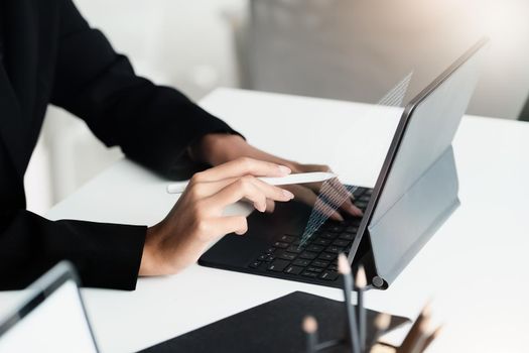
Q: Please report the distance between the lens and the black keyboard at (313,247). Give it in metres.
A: Around 1.220 metres.
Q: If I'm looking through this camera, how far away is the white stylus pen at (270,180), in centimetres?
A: Its depth is about 124.9 centimetres.
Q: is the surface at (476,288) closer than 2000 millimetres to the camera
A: Yes.
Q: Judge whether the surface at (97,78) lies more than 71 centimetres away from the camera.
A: Yes.
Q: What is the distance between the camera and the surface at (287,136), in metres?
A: About 1.519 metres.
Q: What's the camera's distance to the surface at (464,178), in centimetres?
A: About 137.9 centimetres from the camera.
